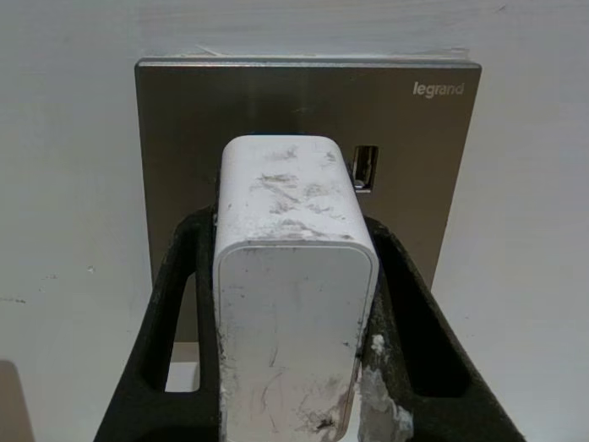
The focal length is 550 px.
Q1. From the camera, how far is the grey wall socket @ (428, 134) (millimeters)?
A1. 154 millimeters

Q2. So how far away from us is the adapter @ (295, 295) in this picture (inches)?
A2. 3.9 inches

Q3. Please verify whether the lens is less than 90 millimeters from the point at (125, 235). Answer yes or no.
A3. no

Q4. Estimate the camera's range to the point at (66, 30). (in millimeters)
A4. 141 millimeters

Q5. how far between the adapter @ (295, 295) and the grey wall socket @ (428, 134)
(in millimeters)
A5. 75 millimeters

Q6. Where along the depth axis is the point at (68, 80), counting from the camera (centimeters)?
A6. 14.5 centimeters

